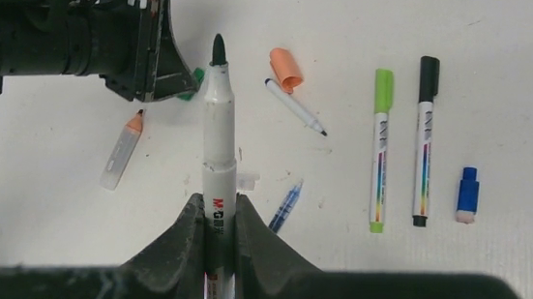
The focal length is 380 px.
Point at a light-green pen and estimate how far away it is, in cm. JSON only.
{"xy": [383, 93], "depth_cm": 31.8}
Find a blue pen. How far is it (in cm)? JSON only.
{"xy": [291, 199], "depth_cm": 33.7}
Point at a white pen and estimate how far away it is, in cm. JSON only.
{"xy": [218, 169], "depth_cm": 10.5}
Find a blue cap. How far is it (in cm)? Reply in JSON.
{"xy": [469, 185], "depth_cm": 26.6}
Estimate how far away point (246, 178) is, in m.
0.37
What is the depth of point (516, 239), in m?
0.26
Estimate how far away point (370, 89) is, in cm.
33.4
